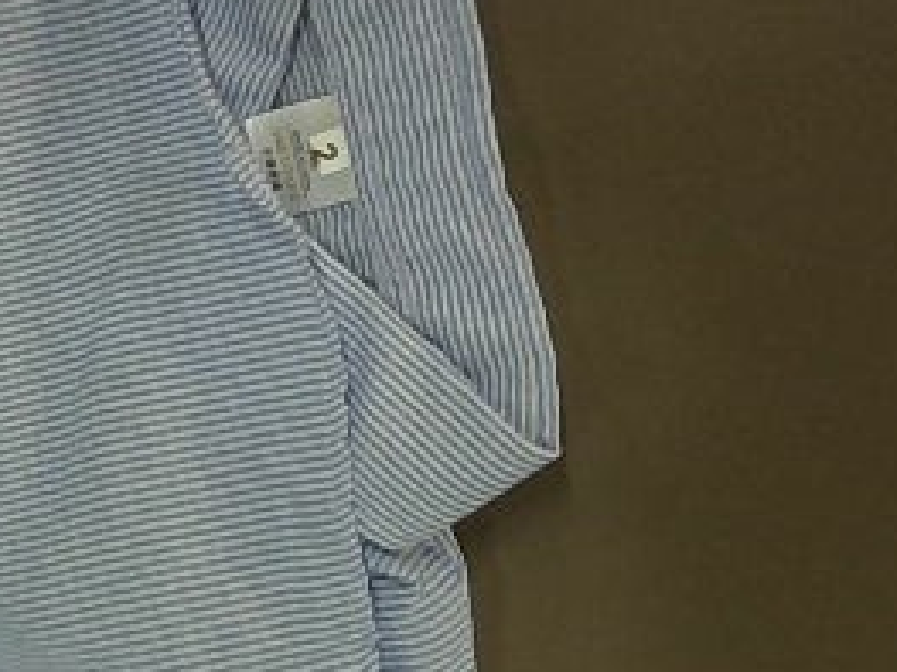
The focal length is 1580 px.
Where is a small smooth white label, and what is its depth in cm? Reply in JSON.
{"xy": [301, 148], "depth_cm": 38.4}
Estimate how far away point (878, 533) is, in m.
0.34
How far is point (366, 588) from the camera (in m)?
0.38
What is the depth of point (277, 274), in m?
0.38
